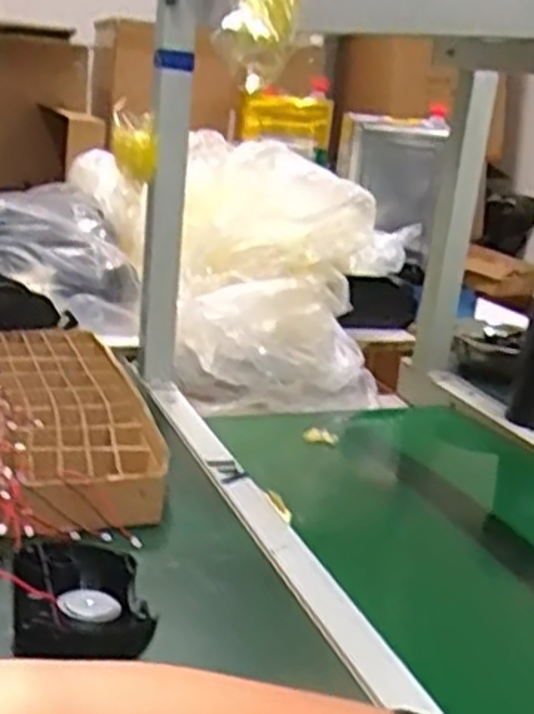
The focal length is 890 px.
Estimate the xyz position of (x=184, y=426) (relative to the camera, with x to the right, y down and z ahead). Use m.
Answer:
(-0.100, 0.086, 1.072)

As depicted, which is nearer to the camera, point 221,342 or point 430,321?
point 221,342

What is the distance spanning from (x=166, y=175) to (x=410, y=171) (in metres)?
0.92

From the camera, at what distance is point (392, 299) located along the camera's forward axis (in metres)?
1.64

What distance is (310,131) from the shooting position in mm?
2256

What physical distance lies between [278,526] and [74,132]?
1.39m

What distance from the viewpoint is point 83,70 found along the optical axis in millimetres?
2355

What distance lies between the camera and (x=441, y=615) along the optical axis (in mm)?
1286

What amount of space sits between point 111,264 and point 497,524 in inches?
27.32

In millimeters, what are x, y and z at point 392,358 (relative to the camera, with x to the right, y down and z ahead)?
(207, 4, 1467)

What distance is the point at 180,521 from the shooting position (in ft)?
2.78

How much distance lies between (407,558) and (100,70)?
64.98 inches

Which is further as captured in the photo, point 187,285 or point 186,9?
point 187,285

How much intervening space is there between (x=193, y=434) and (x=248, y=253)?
18.34 inches

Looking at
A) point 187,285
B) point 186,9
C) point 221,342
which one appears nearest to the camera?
point 186,9

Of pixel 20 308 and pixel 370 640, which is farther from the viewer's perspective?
pixel 20 308

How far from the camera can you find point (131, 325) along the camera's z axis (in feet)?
4.36

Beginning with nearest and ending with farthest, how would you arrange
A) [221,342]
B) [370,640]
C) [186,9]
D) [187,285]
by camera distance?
[370,640] < [186,9] < [221,342] < [187,285]

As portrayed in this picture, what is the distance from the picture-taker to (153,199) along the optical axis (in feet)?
3.75

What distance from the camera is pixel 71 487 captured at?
2.617 ft

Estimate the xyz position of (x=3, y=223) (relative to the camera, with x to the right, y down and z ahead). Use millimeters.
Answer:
(-406, -204, 1377)

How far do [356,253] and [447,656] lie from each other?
0.70m

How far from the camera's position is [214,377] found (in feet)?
4.35
